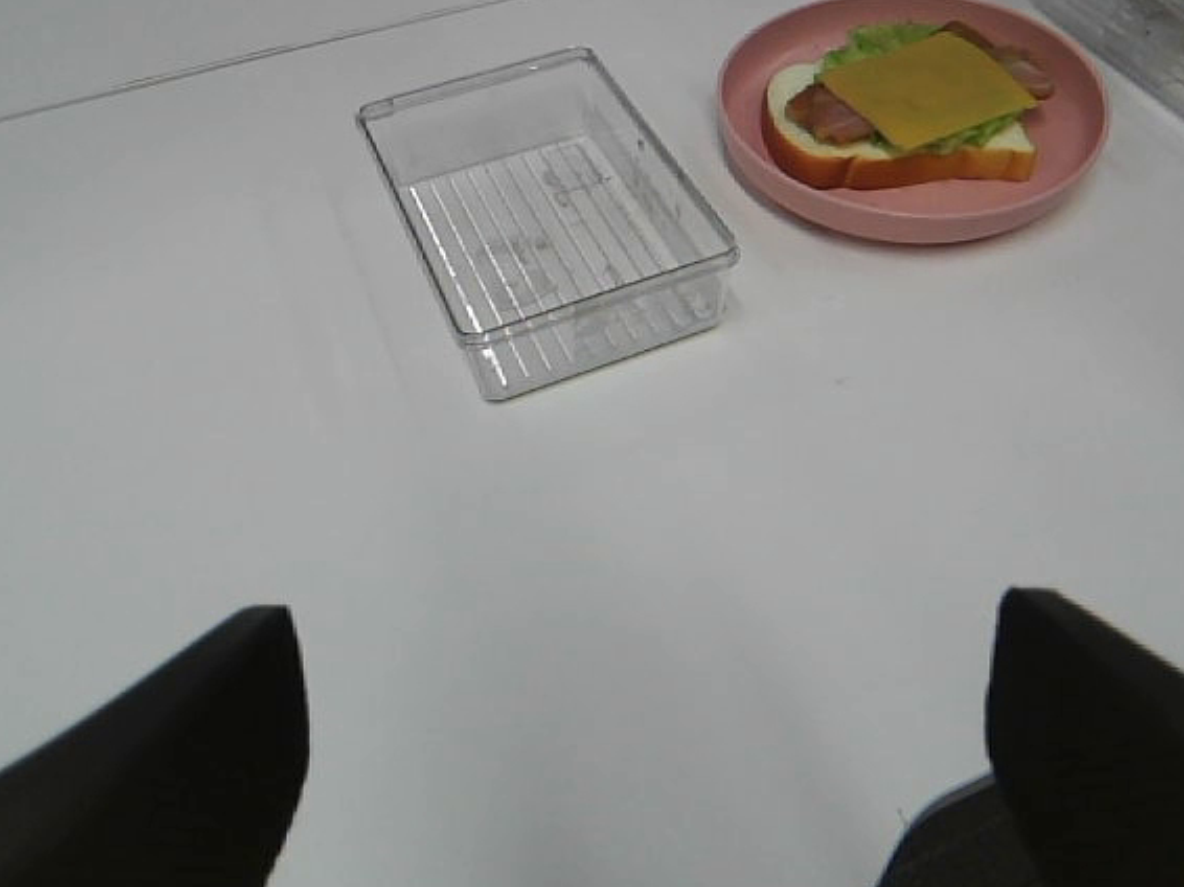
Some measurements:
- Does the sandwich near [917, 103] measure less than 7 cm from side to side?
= no
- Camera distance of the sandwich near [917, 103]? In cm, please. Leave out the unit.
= 55.1
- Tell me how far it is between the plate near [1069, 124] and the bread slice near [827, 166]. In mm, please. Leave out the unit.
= 137
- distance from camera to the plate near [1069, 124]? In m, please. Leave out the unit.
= 0.563
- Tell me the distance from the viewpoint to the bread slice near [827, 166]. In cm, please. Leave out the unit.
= 54.5
